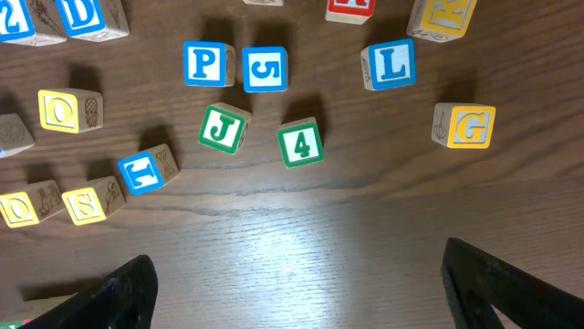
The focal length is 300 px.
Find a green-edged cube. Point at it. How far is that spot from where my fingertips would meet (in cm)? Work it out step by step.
Where the fingertips would meet: pixel (288, 272), depth ≈ 9.5 cm
Green-edged cube: pixel (228, 120), depth ≈ 21.8 cm
Ahead = object depth - fingertip depth = 21.8 - 9.5 = 12.3 cm
Right of the fingertips ≈ -4.4 cm
Down from the fingertips ≈ -6.6 cm
Total distance = √(ahead² + right² + down²) = √(12.3² + (-4.4)² + (-6.6)²) = 14.6 cm
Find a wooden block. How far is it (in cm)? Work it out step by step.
Location: (31, 205)
Edges: (24, 187), (38, 223)
Span in the image = √((38 - 24)² + (223 - 187)²) = 39 px
Real span ≈ 3.2 cm
Distance = focal length × real span / span in the image = 300 × 3.2 / 39 = 24.6 cm
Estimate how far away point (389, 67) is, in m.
0.202
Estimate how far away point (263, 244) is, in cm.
27.8
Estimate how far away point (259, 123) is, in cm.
24.8
